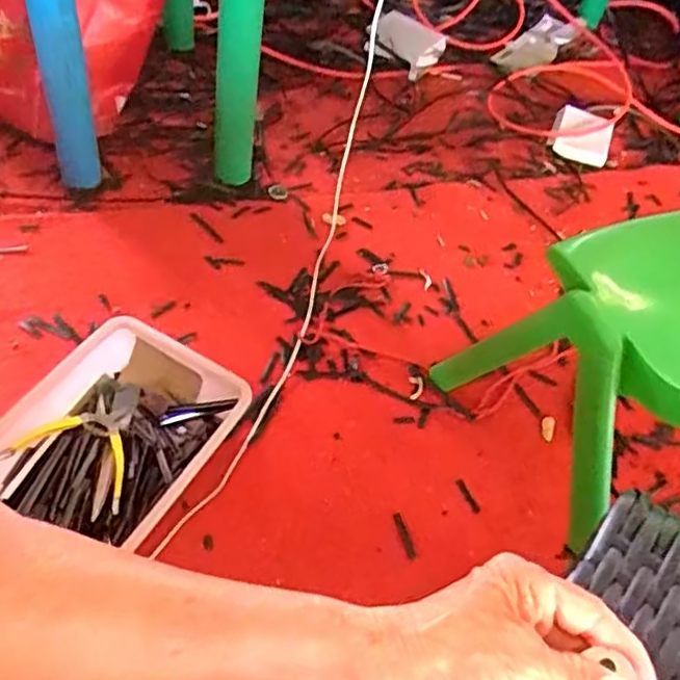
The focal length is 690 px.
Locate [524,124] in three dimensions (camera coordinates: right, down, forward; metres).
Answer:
(0.399, -0.467, 1.500)

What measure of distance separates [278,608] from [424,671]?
0.065m

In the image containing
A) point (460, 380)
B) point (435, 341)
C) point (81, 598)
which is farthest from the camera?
point (435, 341)

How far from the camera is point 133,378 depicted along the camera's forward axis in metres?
0.872

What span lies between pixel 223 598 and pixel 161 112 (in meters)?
1.114

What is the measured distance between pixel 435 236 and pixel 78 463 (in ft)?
2.255

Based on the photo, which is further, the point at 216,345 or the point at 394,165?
the point at 394,165

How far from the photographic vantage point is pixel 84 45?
112.2 cm

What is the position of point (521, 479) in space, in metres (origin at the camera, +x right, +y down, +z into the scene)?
(0.240, 0.185, 0.917)

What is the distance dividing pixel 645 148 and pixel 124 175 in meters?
1.078

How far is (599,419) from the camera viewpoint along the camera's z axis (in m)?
0.731

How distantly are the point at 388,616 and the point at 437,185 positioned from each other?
1.071m

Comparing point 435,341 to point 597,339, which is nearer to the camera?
point 597,339

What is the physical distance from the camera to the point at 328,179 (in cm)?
125.7

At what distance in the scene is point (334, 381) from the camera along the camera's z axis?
970 millimetres

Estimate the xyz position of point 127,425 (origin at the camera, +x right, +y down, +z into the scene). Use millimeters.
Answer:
(-256, 103, 835)

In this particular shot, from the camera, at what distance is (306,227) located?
1.122 metres

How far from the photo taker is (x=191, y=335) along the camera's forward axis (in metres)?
0.969

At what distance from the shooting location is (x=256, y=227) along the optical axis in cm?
110.8

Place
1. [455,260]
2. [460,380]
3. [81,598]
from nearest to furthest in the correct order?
[81,598] → [460,380] → [455,260]

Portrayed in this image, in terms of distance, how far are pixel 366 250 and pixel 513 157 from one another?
47.8 cm

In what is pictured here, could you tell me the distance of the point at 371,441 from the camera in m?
0.928
